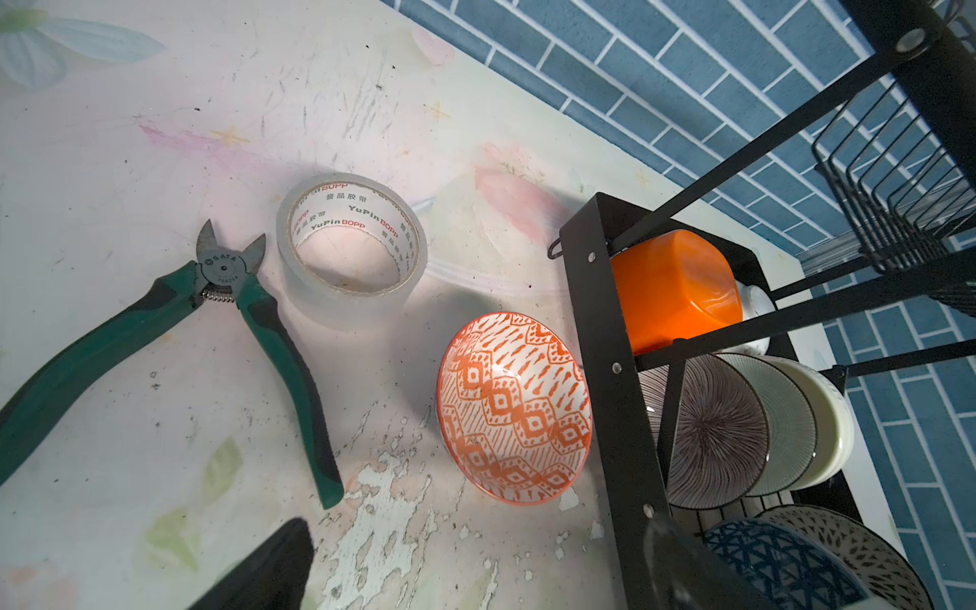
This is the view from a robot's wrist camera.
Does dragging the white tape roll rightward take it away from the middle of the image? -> No.
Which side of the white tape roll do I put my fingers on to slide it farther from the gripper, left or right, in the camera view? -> Right.
